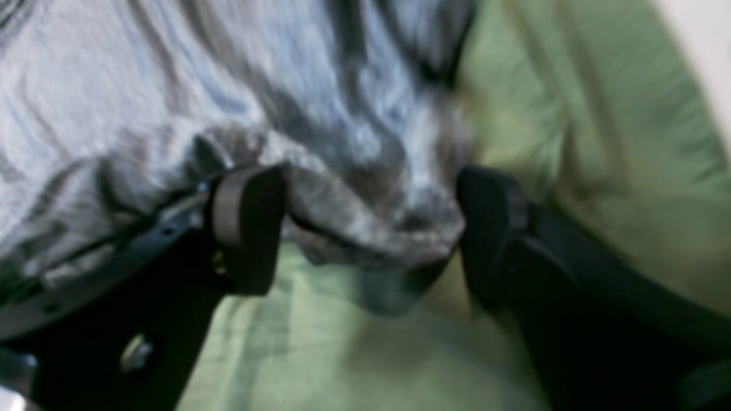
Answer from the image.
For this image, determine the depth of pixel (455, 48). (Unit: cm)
I'd estimate 13.5 centimeters.
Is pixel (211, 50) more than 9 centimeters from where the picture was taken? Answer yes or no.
Yes.
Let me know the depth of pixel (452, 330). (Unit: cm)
12.2 centimeters.
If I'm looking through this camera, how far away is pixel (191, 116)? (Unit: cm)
17.3 centimeters, roughly.
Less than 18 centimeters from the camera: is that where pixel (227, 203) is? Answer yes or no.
Yes.
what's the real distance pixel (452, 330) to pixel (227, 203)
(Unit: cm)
The distance is about 9.5 centimeters.
